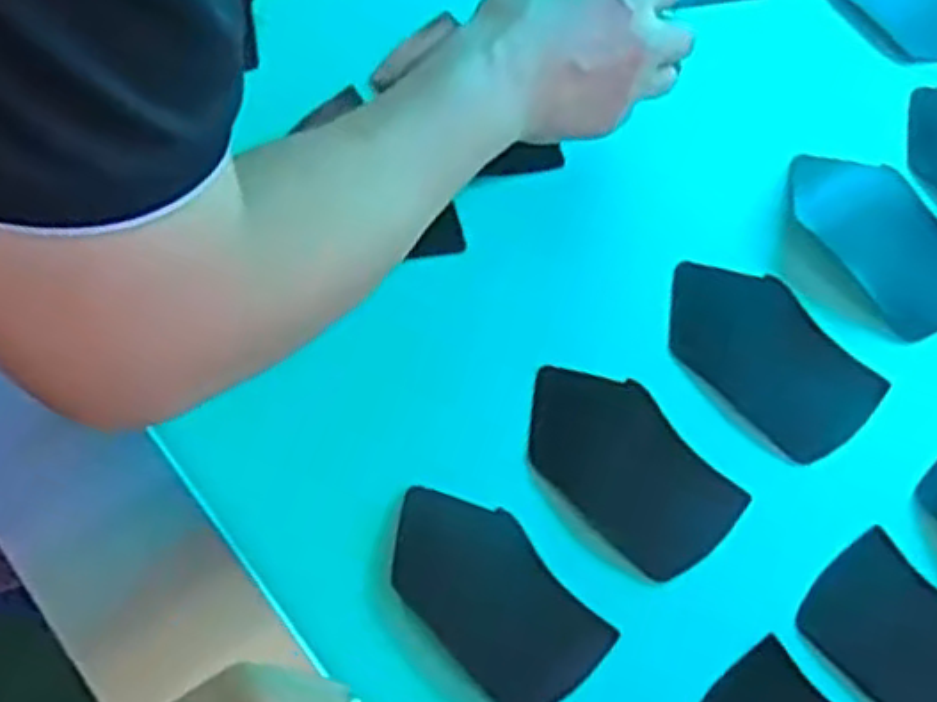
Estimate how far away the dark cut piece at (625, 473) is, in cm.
60.2
